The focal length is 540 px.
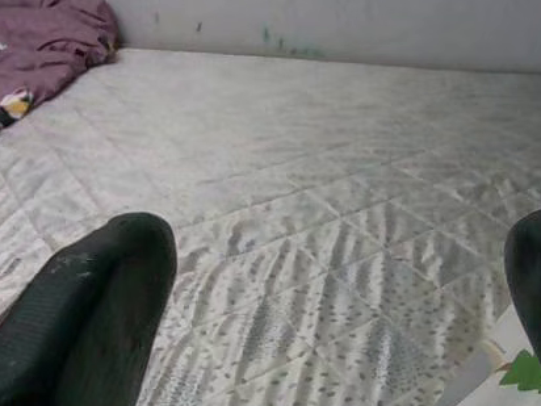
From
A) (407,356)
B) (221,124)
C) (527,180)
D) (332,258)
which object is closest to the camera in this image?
(407,356)

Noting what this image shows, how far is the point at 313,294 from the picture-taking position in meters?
0.624

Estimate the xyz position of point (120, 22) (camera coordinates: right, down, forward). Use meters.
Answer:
(-0.390, -0.471, 1.441)

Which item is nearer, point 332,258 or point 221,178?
point 332,258

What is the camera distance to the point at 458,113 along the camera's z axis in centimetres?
106.2

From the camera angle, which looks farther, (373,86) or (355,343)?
(373,86)

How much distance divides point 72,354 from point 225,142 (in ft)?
3.010

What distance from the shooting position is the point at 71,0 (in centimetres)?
139.6

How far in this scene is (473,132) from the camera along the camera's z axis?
98.4 cm

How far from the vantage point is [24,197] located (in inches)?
32.55

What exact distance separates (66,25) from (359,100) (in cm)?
73.4

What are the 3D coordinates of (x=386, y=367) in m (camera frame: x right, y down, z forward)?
(0.117, 0.165, 0.531)

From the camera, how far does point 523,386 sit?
0.347 metres

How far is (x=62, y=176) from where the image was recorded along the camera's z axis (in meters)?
0.876

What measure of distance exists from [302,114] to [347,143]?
0.494 ft

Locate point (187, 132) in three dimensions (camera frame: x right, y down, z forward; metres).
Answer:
(-0.152, -0.131, 1.006)

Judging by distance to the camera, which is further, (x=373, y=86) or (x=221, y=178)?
(x=373, y=86)

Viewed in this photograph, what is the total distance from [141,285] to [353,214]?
0.688m

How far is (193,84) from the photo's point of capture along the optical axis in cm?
121.2

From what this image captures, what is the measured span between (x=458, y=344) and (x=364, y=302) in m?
0.114

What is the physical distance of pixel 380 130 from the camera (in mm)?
997

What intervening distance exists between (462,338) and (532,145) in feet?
1.725

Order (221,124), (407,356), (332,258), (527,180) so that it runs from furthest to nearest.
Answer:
1. (221,124)
2. (527,180)
3. (332,258)
4. (407,356)
